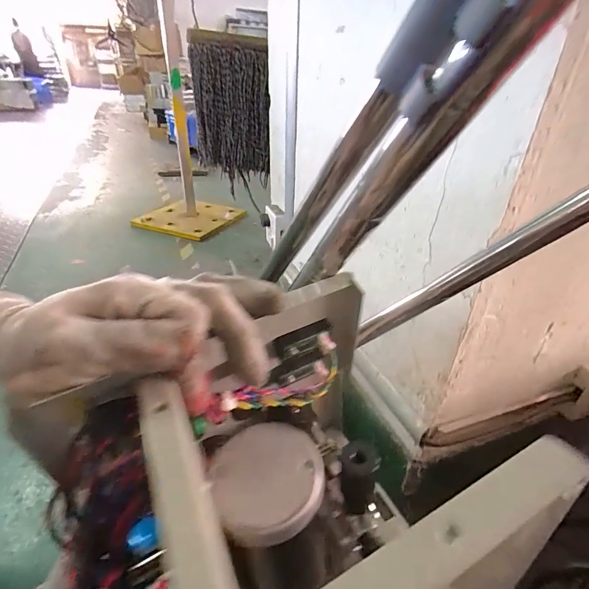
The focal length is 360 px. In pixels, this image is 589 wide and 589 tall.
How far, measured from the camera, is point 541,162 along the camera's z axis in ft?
0.88

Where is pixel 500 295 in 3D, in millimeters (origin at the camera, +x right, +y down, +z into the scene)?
(192, 1, 335)

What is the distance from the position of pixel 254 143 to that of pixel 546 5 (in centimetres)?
86.3

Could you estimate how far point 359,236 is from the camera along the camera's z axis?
213 mm

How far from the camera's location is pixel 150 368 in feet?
0.53

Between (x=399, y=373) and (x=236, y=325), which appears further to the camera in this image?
(x=399, y=373)

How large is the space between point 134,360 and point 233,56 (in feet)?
2.74

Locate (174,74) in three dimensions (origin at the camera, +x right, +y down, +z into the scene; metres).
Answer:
(-0.418, -0.765, 1.200)

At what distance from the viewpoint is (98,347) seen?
0.16m

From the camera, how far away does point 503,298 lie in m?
0.34

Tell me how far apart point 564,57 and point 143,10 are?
188.8 cm

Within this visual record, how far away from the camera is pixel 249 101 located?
0.83 m

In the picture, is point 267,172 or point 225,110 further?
point 267,172

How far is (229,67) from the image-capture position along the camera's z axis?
0.79 m

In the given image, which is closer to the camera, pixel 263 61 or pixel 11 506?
pixel 11 506

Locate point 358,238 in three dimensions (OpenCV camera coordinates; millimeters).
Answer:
(38, -34, 214)

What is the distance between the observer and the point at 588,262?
0.35 meters

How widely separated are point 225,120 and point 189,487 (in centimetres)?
88.4

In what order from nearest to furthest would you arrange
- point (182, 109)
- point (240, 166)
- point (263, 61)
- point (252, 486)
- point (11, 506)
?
1. point (252, 486)
2. point (11, 506)
3. point (263, 61)
4. point (240, 166)
5. point (182, 109)

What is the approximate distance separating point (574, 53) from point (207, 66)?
771 millimetres

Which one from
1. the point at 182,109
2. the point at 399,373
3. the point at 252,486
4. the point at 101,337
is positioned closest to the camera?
the point at 101,337

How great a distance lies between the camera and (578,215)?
0.687 ft

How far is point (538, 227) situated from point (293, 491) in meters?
0.21
